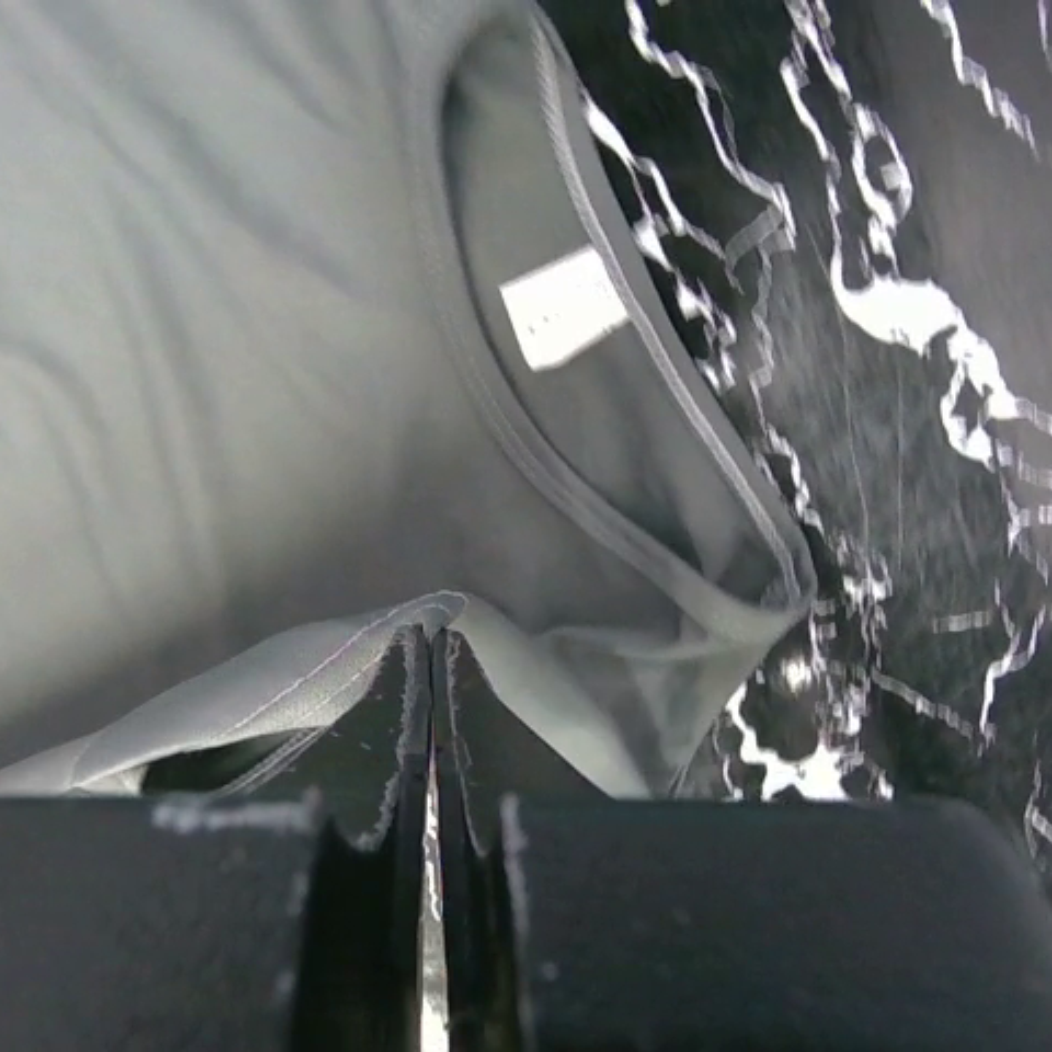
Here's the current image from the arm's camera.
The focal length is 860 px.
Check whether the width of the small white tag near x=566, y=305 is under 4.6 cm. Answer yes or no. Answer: Yes
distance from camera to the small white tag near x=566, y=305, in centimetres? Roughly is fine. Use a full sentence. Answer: The estimated depth of the small white tag near x=566, y=305 from the camera is 25 cm.
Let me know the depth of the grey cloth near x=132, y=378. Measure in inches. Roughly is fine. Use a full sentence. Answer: Relative to the camera, the grey cloth near x=132, y=378 sits at a depth of 11 in.
